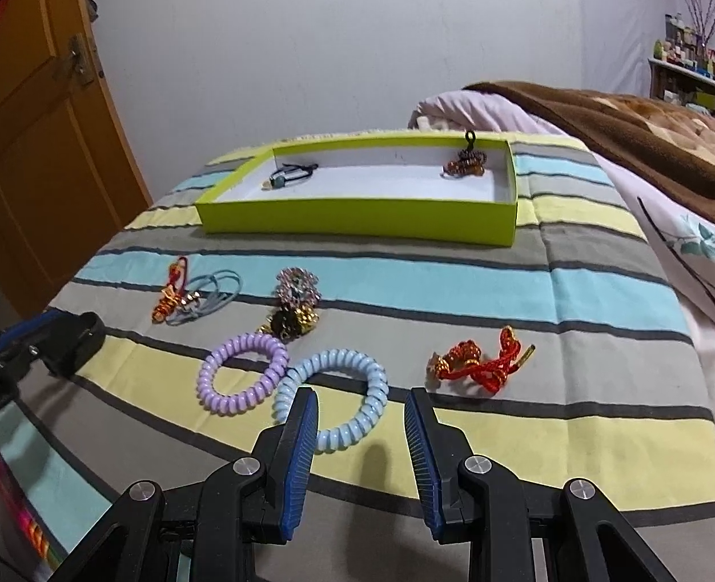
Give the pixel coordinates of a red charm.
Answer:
(481, 365)

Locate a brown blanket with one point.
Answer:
(675, 156)

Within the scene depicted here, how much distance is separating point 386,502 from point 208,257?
0.246m

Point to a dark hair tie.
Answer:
(293, 176)

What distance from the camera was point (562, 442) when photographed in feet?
0.401

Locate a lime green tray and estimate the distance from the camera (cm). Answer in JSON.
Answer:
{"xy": [361, 222], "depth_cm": 25.4}

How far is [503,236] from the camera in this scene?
224 millimetres

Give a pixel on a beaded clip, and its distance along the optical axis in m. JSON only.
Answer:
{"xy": [297, 299], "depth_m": 0.214}

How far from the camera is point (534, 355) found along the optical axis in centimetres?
15.9

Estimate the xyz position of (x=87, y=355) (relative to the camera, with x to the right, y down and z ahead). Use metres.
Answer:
(-0.213, 0.047, 0.213)

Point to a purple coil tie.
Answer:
[242, 371]

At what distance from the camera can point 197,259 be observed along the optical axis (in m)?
0.287

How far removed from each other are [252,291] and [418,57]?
53.17 inches

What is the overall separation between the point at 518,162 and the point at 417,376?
283 millimetres

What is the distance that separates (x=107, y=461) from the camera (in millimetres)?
143

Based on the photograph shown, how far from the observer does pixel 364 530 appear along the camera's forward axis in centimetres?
11.2

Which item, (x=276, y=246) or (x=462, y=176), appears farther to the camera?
(x=462, y=176)

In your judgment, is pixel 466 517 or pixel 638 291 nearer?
pixel 466 517

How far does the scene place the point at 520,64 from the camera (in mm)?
1223

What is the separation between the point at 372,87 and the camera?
3.992ft

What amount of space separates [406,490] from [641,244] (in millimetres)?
244

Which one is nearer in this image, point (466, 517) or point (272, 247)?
point (466, 517)

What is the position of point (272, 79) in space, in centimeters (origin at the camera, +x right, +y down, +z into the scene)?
(-31.4, -79.3, 111.7)
